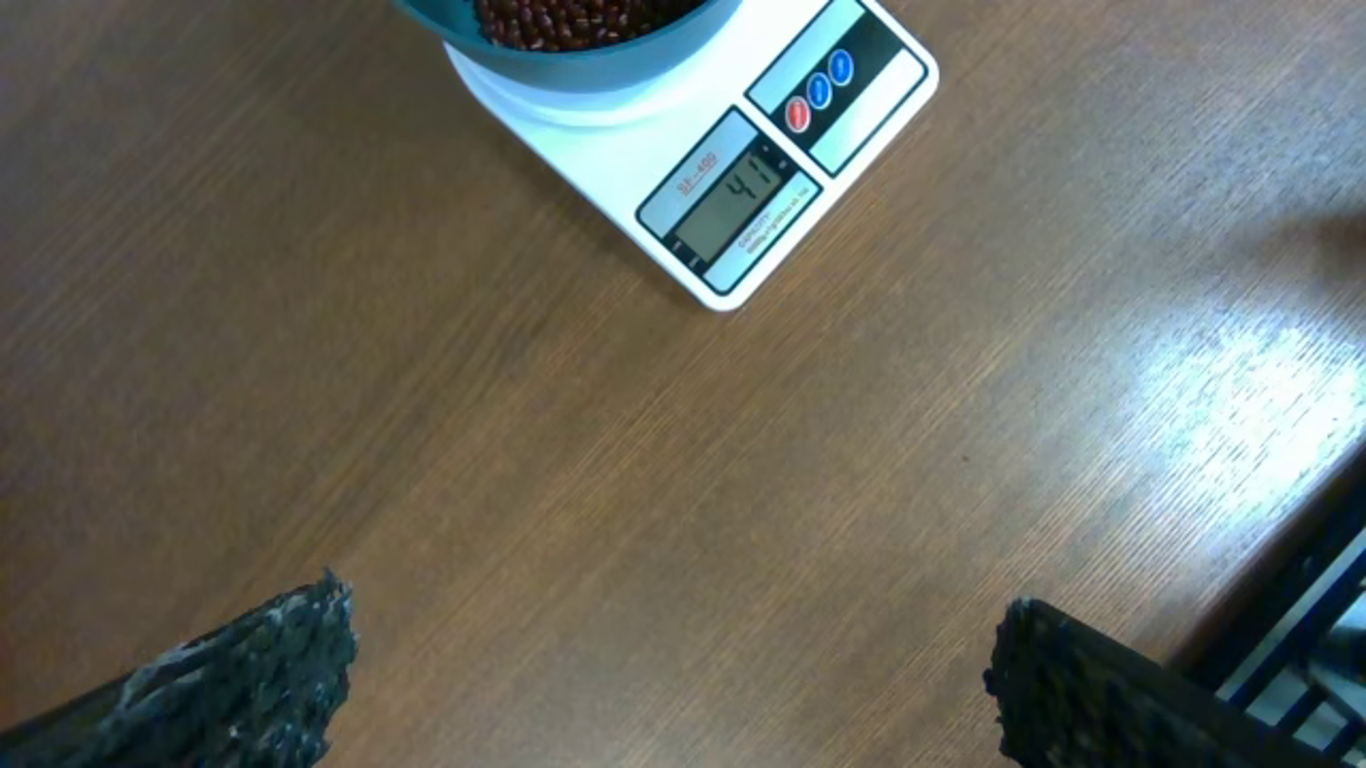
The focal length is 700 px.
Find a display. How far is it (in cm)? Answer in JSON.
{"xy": [752, 182], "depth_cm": 31.1}
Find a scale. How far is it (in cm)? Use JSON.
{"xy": [718, 152], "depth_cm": 30.9}
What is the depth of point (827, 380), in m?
0.322
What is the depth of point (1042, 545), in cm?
31.3
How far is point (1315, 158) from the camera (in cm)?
31.9
